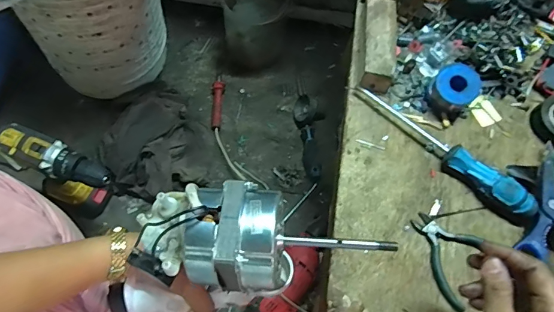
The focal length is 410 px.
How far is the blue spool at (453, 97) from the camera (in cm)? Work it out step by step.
Edge pixels: (473, 68), (432, 112)
True span across the view ≈ 7.6 cm
Apparent span = √((473 - 432)² + (112 - 68)²) = 60 px
Depth = focal length · true span / apparent span = 410 · 7.6 / 60 = 51.9 cm
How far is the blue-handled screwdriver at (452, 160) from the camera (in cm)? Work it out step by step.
Edge pixels: (354, 87), (532, 220)
True span across the view ≈ 27.3 cm
Apparent span = √((532 - 354)² + (220 - 87)²) = 222 px
Depth = focal length · true span / apparent span = 410 · 27.3 / 222 = 50.4 cm
